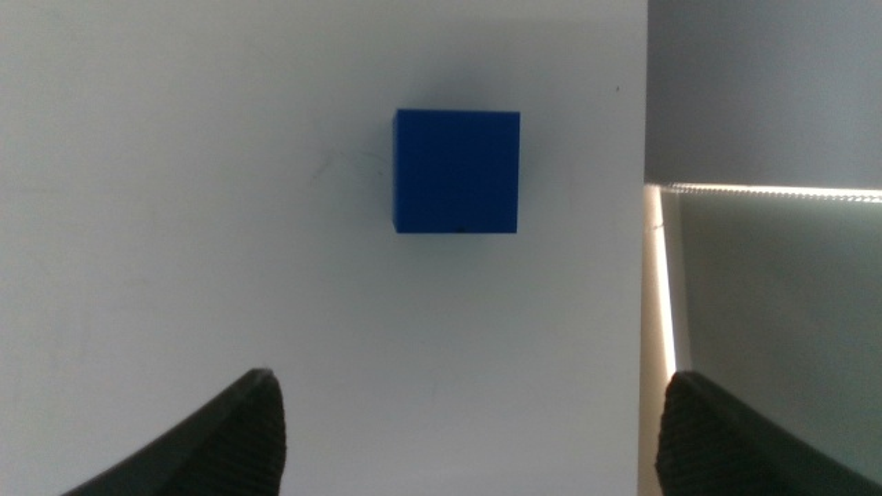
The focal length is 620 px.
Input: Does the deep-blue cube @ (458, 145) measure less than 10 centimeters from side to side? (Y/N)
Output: Y
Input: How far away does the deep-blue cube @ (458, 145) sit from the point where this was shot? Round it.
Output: 24 centimeters
